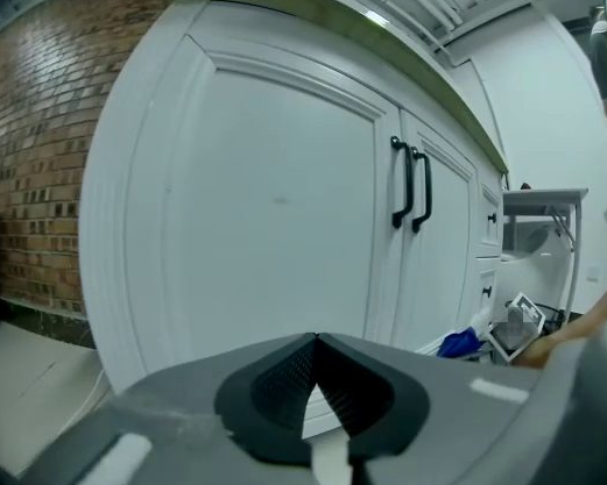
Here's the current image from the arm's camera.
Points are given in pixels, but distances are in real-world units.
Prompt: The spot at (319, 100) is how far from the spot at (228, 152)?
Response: 11.7cm.

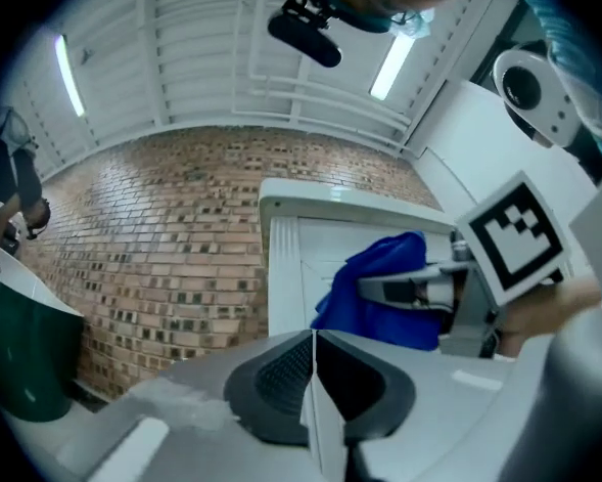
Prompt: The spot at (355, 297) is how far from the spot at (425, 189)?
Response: 210.3cm.

